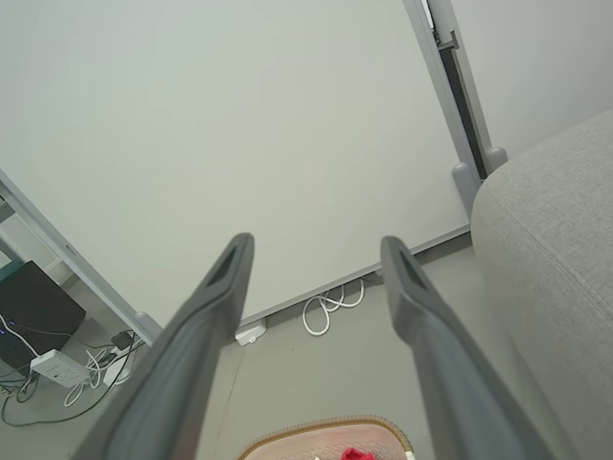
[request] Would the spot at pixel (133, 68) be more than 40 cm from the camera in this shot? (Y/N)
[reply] Y
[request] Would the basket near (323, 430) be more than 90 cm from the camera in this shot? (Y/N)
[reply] N
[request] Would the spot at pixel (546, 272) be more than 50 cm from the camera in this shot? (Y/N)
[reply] N
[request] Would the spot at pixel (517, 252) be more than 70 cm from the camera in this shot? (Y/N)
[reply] N
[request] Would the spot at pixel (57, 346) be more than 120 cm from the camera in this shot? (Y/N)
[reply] Y
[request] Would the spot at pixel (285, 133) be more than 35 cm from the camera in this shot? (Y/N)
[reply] Y
